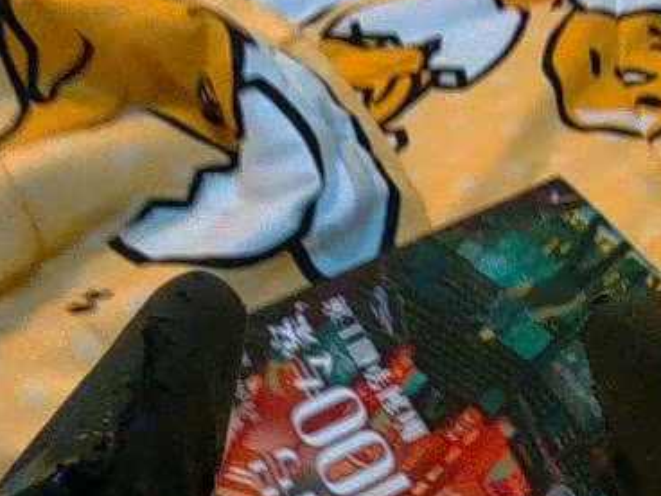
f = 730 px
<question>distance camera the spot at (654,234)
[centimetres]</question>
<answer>~27.2 centimetres</answer>
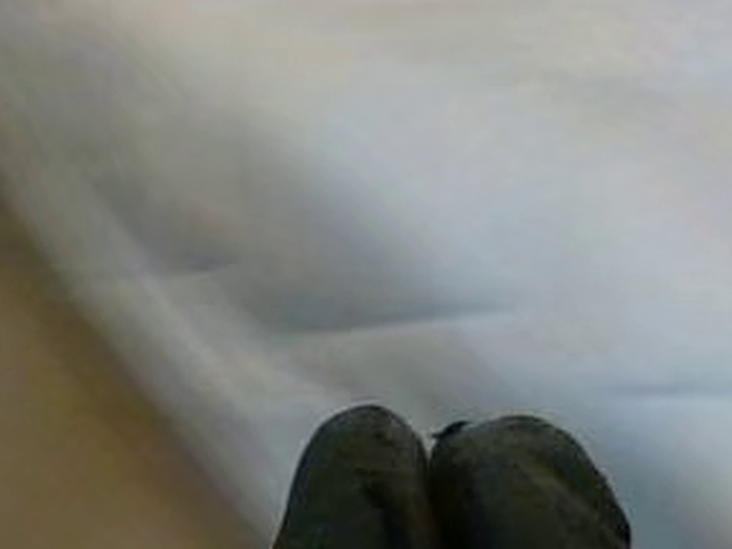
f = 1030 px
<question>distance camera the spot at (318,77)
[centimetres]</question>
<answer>~27.1 centimetres</answer>
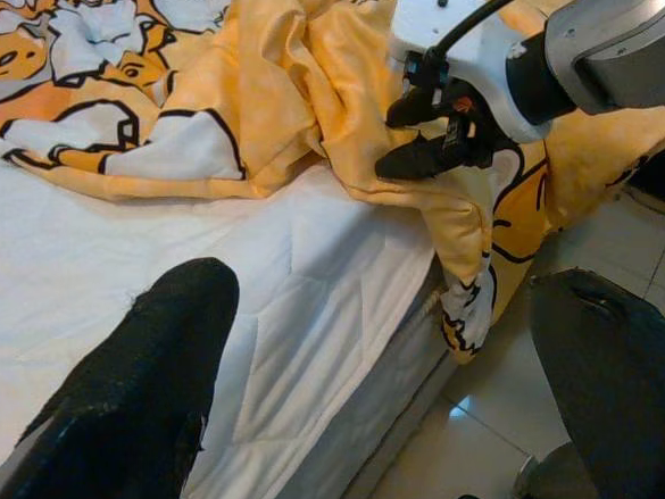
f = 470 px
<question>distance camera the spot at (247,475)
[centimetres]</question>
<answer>~30.1 centimetres</answer>
